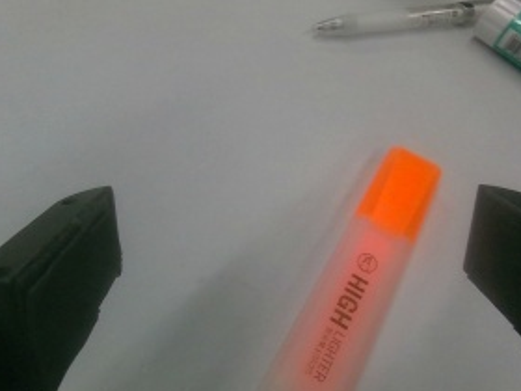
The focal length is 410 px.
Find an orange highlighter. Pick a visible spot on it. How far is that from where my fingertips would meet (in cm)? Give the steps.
Where the fingertips would meet: pixel (287, 205), depth ≈ 11.4 cm
Orange highlighter: pixel (352, 291), depth ≈ 14.8 cm
Ahead = object depth − fingertip depth = 14.8 − 11.4 = 3.4 cm
Right of the fingertips ≈ 2.7 cm
Down from the fingertips ≈ 3.4 cm
Straight-line distance = √(ahead² + right² + down²) = √(3.4² + 2.7² + 3.4²) = 5.5 cm
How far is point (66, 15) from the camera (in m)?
0.22
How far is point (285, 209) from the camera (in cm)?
16.8
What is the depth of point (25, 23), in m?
0.21
